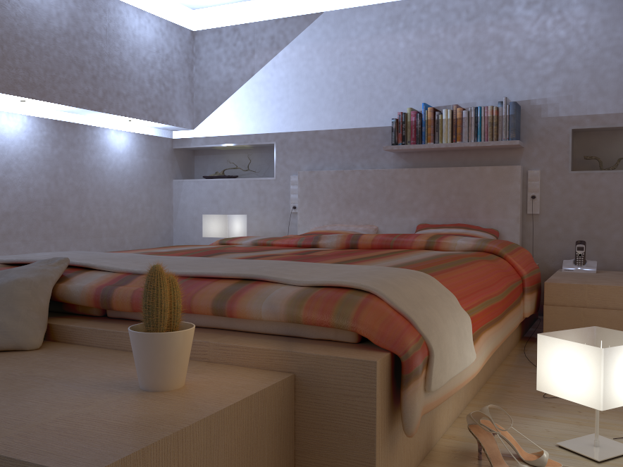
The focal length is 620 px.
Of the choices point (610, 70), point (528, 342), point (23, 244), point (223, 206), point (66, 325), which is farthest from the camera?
point (223, 206)

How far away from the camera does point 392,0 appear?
450 centimetres

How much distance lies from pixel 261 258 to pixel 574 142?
271cm

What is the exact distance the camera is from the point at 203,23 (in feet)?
17.2

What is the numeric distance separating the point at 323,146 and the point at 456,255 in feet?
7.16

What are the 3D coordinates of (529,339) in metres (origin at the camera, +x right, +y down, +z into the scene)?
(1.18, 0.57, 3.35)

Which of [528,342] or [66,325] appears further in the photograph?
[528,342]

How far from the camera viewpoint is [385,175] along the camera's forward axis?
4461mm

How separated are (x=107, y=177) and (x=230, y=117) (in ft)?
3.60

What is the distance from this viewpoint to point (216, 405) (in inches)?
49.3

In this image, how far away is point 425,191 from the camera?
433 cm

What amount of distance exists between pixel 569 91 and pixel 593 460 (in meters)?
2.87

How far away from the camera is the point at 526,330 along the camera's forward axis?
355 cm

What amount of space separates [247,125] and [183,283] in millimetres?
3414

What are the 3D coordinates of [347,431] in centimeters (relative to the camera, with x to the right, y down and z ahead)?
(8, 46, 144)

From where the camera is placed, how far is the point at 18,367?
1555 mm

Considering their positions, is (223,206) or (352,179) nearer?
(352,179)

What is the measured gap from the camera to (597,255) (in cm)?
394

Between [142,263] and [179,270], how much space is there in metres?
0.31

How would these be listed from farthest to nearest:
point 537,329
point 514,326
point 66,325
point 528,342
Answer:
1. point 537,329
2. point 528,342
3. point 514,326
4. point 66,325

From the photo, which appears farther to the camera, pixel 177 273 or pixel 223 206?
pixel 223 206

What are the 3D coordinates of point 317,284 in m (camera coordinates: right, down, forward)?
(0.02, 0.14, 1.70)

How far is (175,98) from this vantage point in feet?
16.8
